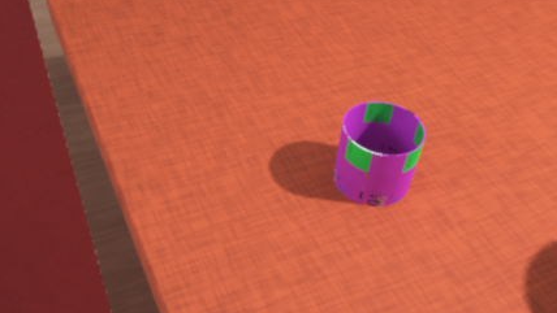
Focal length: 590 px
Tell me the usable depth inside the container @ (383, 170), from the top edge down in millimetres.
44

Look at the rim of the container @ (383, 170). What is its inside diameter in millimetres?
55

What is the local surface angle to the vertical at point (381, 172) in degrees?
0

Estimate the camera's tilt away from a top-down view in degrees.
47

